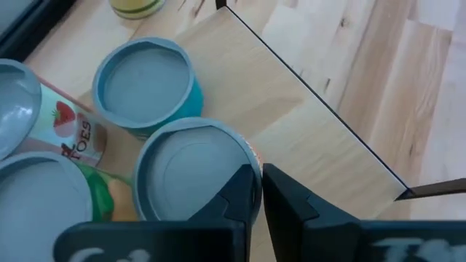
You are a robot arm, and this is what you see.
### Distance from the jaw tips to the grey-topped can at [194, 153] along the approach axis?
around 9 mm

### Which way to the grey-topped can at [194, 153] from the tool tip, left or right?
left

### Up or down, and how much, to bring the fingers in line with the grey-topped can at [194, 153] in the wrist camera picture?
up: 7 mm

